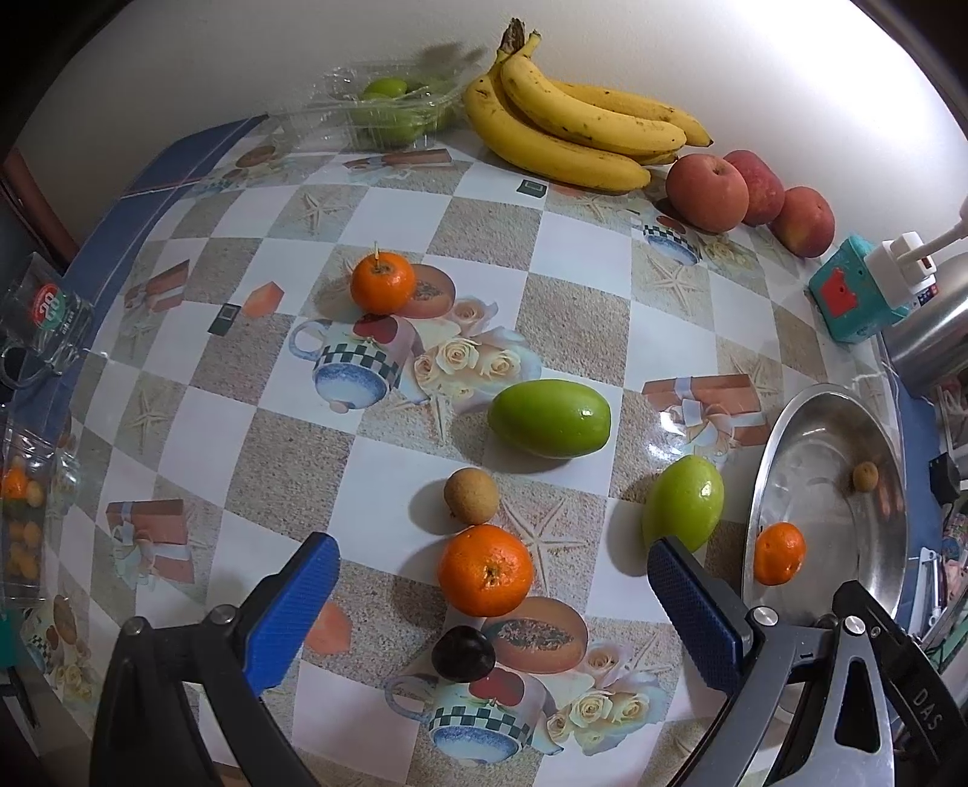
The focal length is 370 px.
- Ignore everything else; how wide is the brown fruit at pixel column 471, row 496? Tell me briefly.
- About 2.3 cm across.
- I want the one farther from the camera, the brown fruit at pixel column 471, row 496 or the small orange at pixel column 383, row 284. Tell me briefly.
- That's the small orange.
- I want to know how far the dark cherry at pixel column 463, row 653 is from the camera. Tell me briefly.
- Roughly 13.8 cm from the viewpoint.
- The dark cherry at pixel column 463, row 653 from the small orange at pixel column 383, row 284, distance? Tell me briefly.
- Best guess: 18.3 cm.
